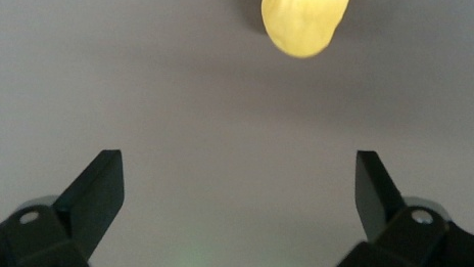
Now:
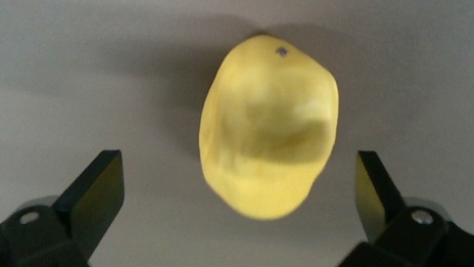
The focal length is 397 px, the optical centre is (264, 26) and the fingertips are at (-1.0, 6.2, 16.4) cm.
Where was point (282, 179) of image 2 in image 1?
[315, 22]
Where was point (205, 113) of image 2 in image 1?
out of view
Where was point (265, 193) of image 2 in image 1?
[304, 33]
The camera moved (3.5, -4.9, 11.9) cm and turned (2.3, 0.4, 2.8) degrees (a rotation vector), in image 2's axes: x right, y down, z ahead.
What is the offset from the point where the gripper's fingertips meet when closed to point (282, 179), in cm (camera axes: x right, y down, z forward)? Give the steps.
In image 1: (315, 22)
Lens distortion: small
Without the rotation = (315, 22) rotated by (-2.3, -0.4, -2.8) degrees = (312, 36)
Shift in y = 36 - 179 = -143 px
Pixels from centre = 36 - 26 = 10 px
Depth = (focal length · move down - pixels from centre · move ahead) / shift = (397 · (-4.9) - 10 · 11.9) / (-143) = (-1945.3 - 119) / (-143) = -2064.3 / (-143) = 14.4 cm
Right of the camera = (x - centre x) · depth / focal length = (282 - 264) · 14.4 / 397 = 0.7 cm
Down from the camera = (y - centre y) · depth / focal length = (179 - 26) · 14.4 / 397 = 5.5 cm
Offset = (right, down, depth) - fingertips = (0.7, 5.5, 14.4) - (-1.0, 6.2, 16.4) = (1.7, -0.7, -2.0) cm
Between the fingers? yes
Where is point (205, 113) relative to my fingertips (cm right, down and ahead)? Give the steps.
In image 1: out of view, so can't triangulate
Depth by eye ≈ 17.0 cm
Right of the camera = (x - centre x) · depth / focal length = (205 - 264) · 17.0 / 397 = -2.5 cm
Down from the camera = (y - centre y) · depth / focal length = (113 - 26) · 17.0 / 397 = 3.7 cm
Offset = (right, down, depth) - fingertips = (-2.5, 3.7, 17.0) - (-1.0, 6.2, 16.4) = (-1.5, -2.5, 0.6) cm
Between the fingers? no
